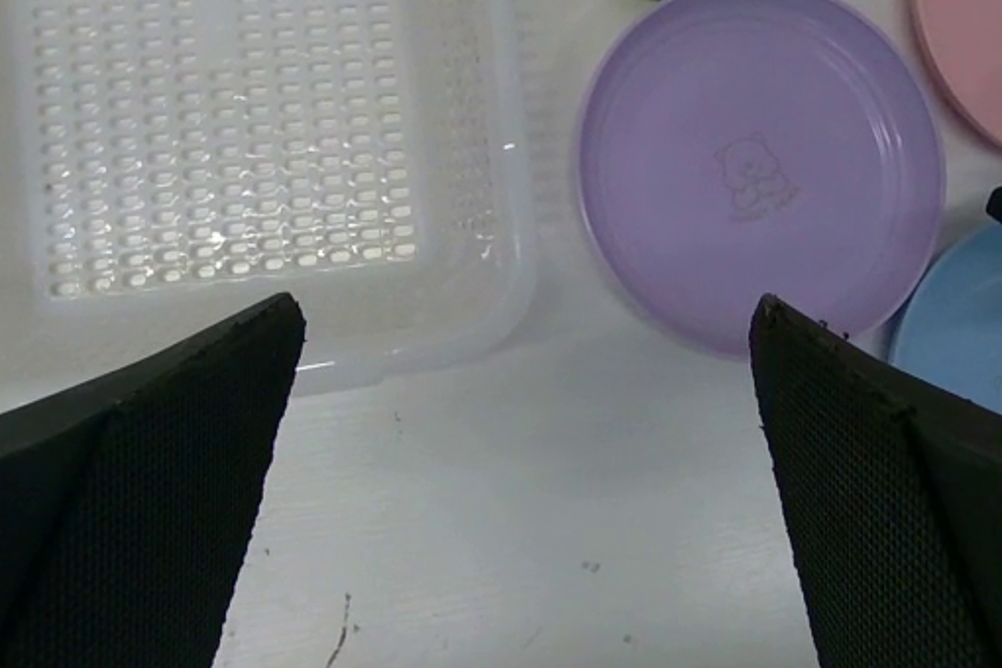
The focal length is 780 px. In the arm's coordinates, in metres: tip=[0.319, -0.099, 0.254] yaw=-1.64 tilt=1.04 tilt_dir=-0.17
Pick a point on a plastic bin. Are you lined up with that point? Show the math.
Plastic bin: pixel (494, 136)
Going straight down, the gripper lands at: (475, 321)
Error right in the image ≈ 0.006 m
Error up in the image ≈ 0.071 m
Image right, in the arm's axes = (cos(yaw), sin(yaw)) = (cos(-1.64), sin(-1.64)) = (-0.069, -0.998)
Image up, in the arm's axes = (-sin(yaw), cos(yaw)) = (0.998, -0.069)
Move = error right · image right + error up · image up = 0.006 · (-0.069, -0.998) + 0.071 · (0.998, -0.069) = (0.070, -0.011) m
Target = tip + move = (0.319, -0.099) + (0.070, -0.011) = (0.389, -0.110) m
Length of the move = √(0.070² + (-0.011)²) = 0.071 m
Lined up (within 0.02 m)? 0.071 ≥ 0.02, so no
